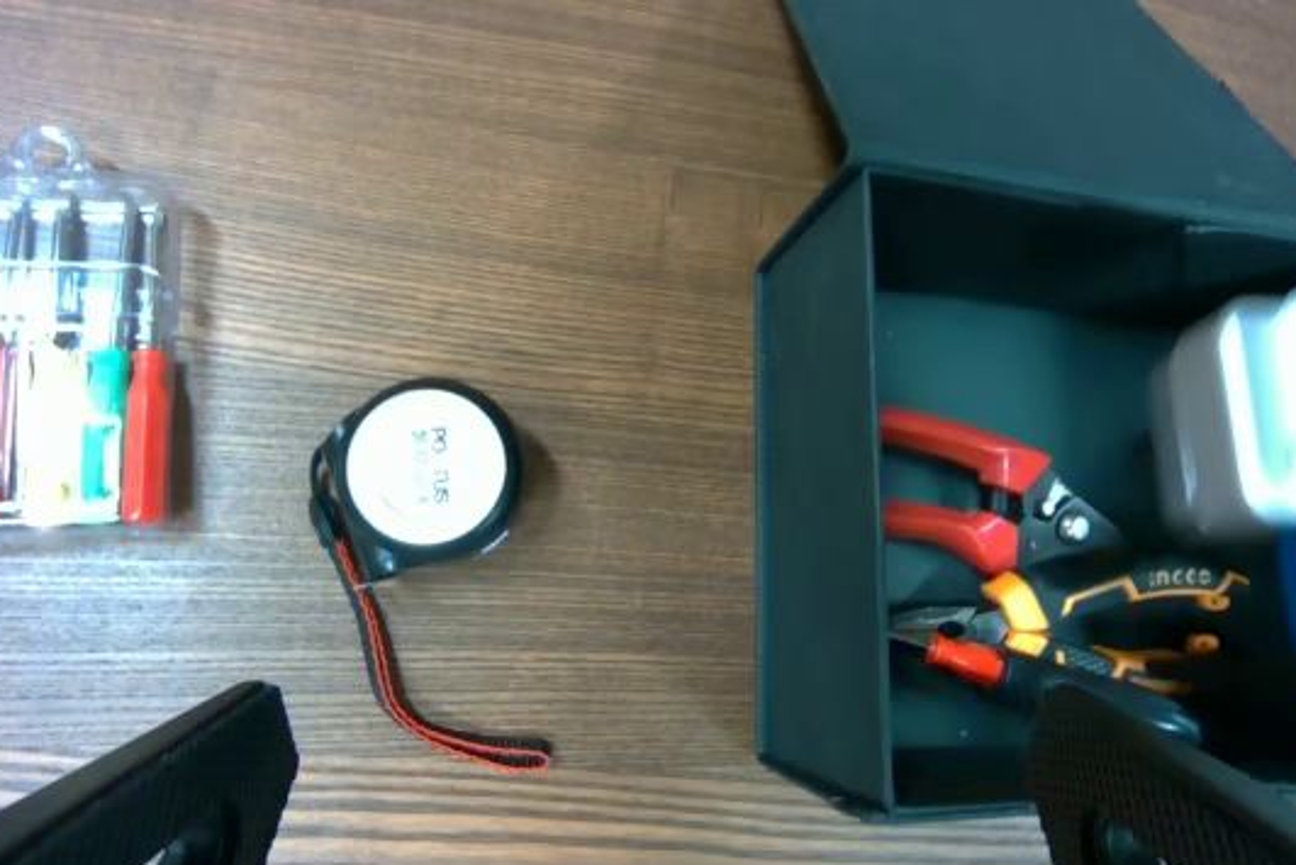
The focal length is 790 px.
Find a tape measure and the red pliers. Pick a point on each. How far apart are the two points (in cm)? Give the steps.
Tape measure: pixel (412, 473), depth ≈ 22.4 cm
Red pliers: pixel (1031, 525), depth ≈ 29.5 cm
Difference across the image ≈ 21.0 cm
Depth difference = 29.5 − 22.4 = 7.1 cm
Distance = √(difference across the image² + depth difference²) = √(21.0² + 7.1²) = 22.2 cm
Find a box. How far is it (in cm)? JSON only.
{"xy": [1068, 198], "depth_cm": 24.8}
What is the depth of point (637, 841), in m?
0.253
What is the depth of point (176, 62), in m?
0.266
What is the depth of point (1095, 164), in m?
0.259
